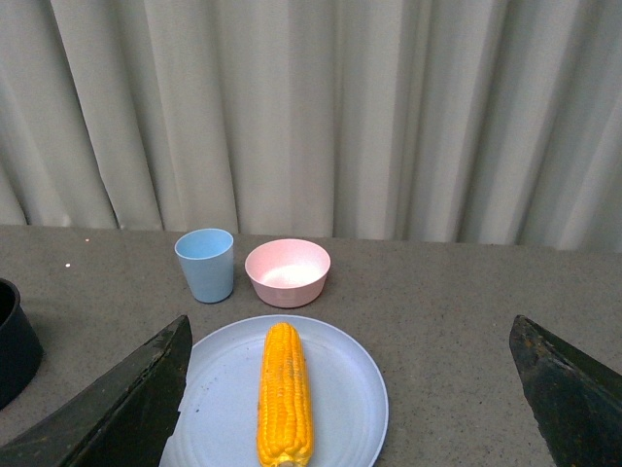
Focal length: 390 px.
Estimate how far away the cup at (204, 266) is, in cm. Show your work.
Actual span ≈ 10.5 cm
Edges: (203, 229), (206, 302)
Span in pixels = √((206 − 203)² + (302 − 229)²) = 73 px
Depth = focal length × actual span / span in pixels = 390 × 10.5 / 73 = 56.1 cm
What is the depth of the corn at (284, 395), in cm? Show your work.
Actual span ≈ 4.6 cm
Edges: (259, 395), (309, 395)
Span in pixels = 309 − 259 = 50 px
Depth = focal length × actual span / span in pixels = 390 × 4.6 / 50 = 35.9 cm
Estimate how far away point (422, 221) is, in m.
0.705
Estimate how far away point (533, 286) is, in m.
0.572
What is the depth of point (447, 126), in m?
0.602
